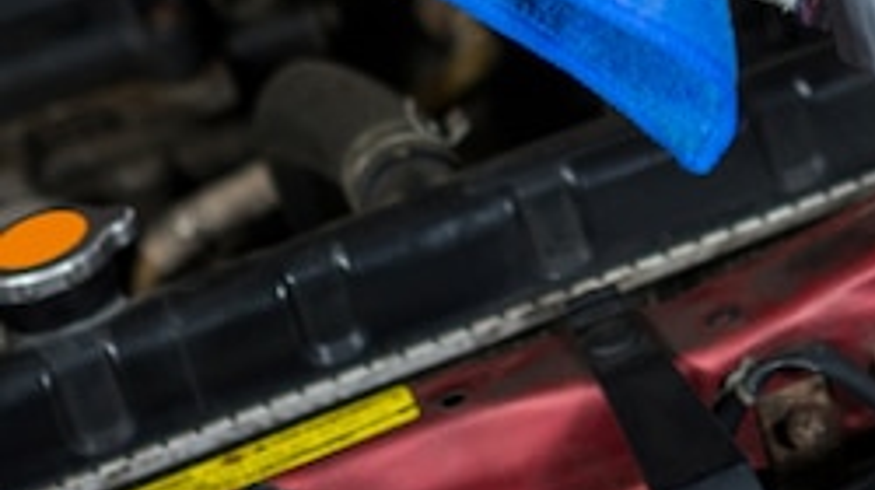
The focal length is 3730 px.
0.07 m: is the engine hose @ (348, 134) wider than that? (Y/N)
N
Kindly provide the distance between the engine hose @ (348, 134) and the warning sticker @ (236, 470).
15.5 cm
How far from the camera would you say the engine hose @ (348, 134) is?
136.9 cm
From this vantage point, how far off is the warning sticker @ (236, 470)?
125.7 cm
